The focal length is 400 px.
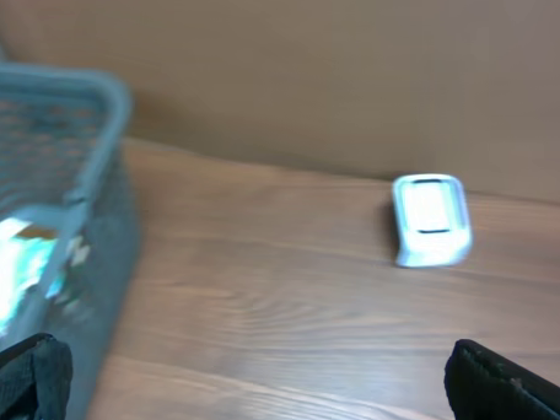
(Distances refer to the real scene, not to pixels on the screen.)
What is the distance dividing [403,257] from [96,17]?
57.7 cm

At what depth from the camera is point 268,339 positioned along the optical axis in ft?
1.826

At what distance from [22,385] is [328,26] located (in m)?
0.532

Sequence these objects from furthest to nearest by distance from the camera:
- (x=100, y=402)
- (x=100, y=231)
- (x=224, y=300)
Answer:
1. (x=224, y=300)
2. (x=100, y=402)
3. (x=100, y=231)

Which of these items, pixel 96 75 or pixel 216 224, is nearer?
pixel 96 75

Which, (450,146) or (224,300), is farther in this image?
(450,146)

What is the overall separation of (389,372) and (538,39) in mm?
452

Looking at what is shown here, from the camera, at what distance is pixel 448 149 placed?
66.0 centimetres

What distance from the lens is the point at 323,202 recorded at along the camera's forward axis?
0.695m

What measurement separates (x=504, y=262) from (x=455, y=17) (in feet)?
1.245

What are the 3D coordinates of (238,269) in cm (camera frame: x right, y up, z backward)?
(-6.4, -9.2, -61.4)

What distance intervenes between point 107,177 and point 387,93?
40.8 cm

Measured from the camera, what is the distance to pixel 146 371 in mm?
521

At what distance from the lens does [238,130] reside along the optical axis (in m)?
0.705

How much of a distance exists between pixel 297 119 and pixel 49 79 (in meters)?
0.369

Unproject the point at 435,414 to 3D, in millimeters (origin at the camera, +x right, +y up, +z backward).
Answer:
(198, -261, -516)

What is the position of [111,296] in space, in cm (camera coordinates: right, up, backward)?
(-21.0, -10.8, -48.1)

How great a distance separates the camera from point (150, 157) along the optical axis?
73.2cm

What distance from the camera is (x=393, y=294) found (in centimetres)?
60.6

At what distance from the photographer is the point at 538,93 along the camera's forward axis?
21.69 inches

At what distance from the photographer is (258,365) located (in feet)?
1.756

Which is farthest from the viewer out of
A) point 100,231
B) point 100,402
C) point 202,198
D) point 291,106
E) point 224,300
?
point 202,198

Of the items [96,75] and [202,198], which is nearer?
[96,75]
